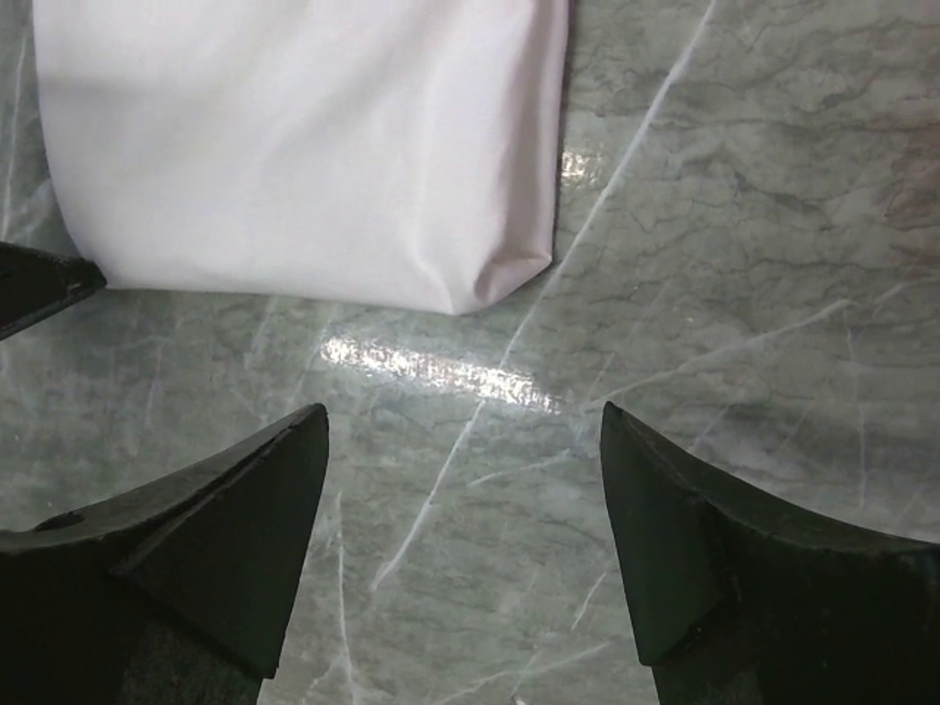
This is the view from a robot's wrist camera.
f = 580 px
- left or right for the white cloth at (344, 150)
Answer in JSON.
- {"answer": "left"}
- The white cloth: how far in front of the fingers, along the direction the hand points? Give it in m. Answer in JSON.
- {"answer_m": 0.112}
